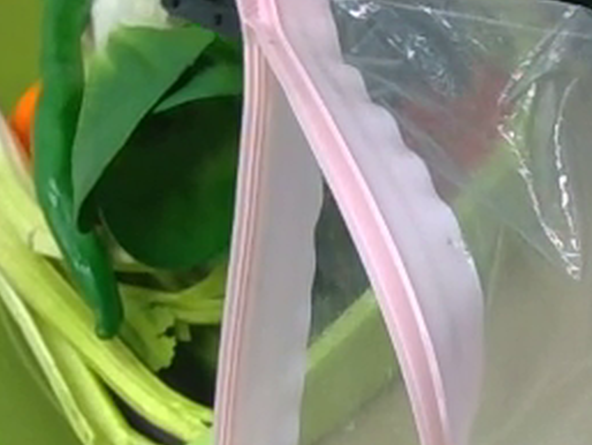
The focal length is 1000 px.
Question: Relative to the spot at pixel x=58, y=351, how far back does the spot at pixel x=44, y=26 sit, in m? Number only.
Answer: 0.08

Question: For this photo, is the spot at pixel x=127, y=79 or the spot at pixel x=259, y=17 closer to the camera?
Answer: spot at pixel x=259, y=17

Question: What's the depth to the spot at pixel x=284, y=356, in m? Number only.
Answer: 0.17

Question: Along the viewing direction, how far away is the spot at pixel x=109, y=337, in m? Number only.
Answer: 0.42

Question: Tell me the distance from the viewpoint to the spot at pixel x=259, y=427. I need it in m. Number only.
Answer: 0.18

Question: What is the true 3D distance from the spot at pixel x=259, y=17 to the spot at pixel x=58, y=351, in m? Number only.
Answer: 0.31

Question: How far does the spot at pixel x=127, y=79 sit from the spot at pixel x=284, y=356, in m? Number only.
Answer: 0.26

